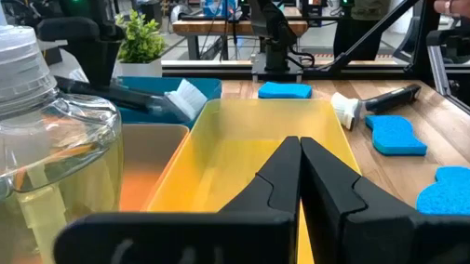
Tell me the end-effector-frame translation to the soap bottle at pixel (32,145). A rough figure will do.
17 cm to the left, 4 cm down, 8 cm forward
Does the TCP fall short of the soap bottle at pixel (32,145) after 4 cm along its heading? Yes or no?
yes
